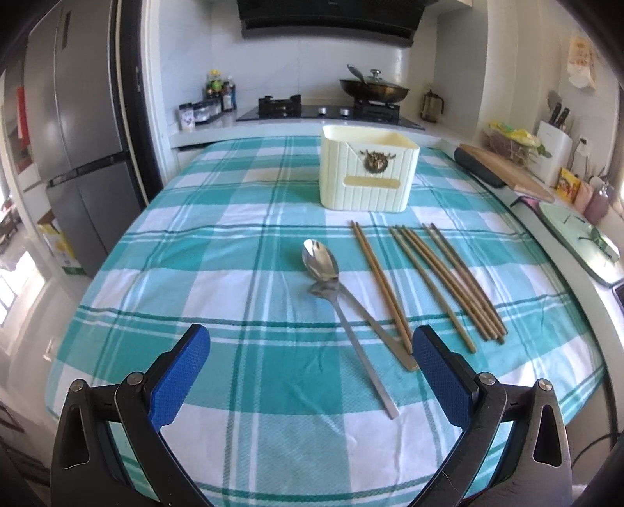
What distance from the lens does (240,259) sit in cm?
31.8

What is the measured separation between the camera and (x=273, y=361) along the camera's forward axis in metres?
0.215

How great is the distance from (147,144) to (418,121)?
1.232 metres

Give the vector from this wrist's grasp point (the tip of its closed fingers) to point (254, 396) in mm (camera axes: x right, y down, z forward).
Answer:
(-50, 89, 56)

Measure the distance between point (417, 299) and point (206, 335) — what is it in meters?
0.246

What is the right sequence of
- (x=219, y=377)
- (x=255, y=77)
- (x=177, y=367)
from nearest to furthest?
(x=177, y=367) < (x=219, y=377) < (x=255, y=77)

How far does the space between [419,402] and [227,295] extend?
238 millimetres

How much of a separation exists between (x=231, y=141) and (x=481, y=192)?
0.804 m

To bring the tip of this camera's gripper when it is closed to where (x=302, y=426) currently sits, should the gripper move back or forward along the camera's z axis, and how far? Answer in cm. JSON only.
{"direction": "forward", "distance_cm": 3.6}

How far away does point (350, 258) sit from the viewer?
0.325 m

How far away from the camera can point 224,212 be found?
0.400 meters

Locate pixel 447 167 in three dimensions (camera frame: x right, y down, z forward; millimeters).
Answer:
(435, -289, 636)

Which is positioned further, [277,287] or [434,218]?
[434,218]

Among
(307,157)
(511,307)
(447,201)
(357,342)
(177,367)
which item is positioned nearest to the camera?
(177,367)

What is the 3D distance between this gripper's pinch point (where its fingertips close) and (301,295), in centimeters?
14.8

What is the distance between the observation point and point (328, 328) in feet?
0.801

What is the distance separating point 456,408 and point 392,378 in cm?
15.2

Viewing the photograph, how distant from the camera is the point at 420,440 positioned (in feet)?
0.484

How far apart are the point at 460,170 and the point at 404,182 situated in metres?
0.430

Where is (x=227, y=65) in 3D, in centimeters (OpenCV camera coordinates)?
(-45.0, -105.7, 95.2)

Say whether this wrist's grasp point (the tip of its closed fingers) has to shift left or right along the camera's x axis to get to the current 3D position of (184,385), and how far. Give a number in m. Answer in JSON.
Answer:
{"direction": "left", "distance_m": 0.052}

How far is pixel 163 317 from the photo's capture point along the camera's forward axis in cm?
24.2

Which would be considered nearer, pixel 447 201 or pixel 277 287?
pixel 277 287

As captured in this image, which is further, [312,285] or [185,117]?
[185,117]

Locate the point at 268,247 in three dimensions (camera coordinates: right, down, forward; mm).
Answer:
(-59, -16, 338)

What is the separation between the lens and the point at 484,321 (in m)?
0.236

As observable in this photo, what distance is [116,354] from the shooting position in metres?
0.195
